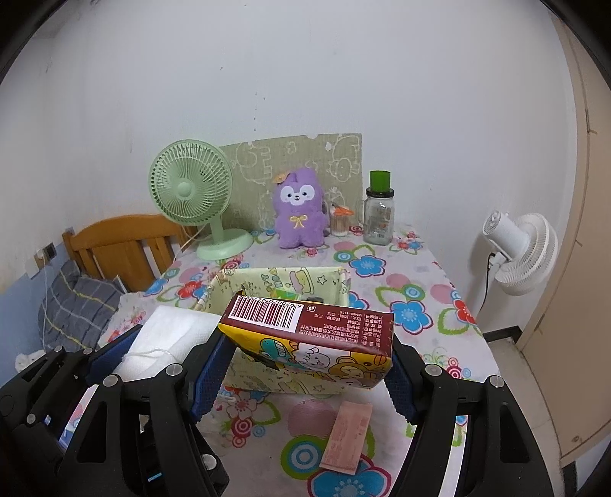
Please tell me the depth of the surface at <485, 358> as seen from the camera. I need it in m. about 0.257 metres
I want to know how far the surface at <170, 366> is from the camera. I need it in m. about 0.073 metres
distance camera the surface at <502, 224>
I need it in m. about 0.497 metres
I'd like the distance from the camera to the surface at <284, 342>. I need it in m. about 0.088 metres
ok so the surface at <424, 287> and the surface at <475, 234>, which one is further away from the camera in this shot the surface at <475, 234>
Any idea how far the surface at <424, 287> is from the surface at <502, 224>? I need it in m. about 0.381 metres
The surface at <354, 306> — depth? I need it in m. about 0.403 metres
